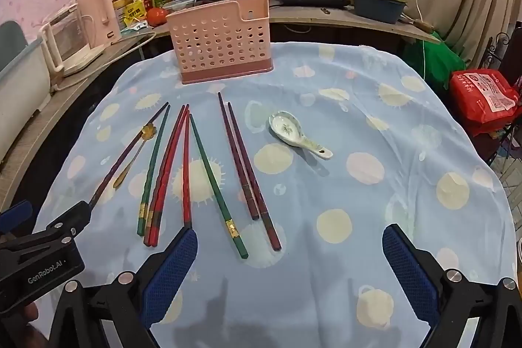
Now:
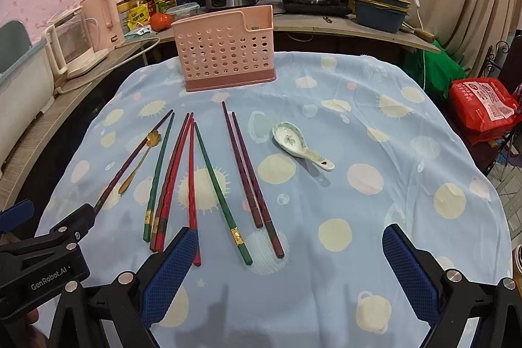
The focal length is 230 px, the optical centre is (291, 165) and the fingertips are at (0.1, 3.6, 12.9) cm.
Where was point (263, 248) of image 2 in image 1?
[259, 240]
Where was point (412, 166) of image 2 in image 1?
[413, 155]
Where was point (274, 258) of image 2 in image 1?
[271, 251]
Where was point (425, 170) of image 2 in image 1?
[426, 159]
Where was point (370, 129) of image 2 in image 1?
[370, 117]
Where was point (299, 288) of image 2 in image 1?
[297, 282]
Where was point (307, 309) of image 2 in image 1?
[306, 305]
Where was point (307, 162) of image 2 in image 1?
[305, 151]
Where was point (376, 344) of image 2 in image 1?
[380, 339]
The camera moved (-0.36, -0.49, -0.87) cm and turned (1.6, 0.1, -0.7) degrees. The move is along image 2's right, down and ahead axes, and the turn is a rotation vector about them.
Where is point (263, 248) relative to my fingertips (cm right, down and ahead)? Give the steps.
Match in image 1: (259, 240)
Lens distortion: small
Corrected for the turn = (259, 240) rotated by (-1.6, -0.1, 0.7) degrees = (257, 247)
Disparity in x = 257 - 263 = -6 px, too small to triangulate
Depth: about 21.2 cm
Right of the camera: about -2.7 cm
Down from the camera: about 8.1 cm
From the fingertips = (right, down, depth) - fingertips = (-2.7, 8.1, 21.2) - (0.1, 3.6, 12.9) = (-2.8, 4.5, 8.3) cm
Between the fingers? no
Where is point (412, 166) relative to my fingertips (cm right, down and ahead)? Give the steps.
Match in image 1: (413, 155)
Lens distortion: too large to triangulate
Depth: about 26.5 cm
Right of the camera: about 15.5 cm
Down from the camera: about 0.1 cm
From the fingertips = (right, down, depth) - fingertips = (15.5, 0.1, 26.5) - (0.1, 3.6, 12.9) = (15.4, -3.5, 13.6) cm
Between the fingers? no
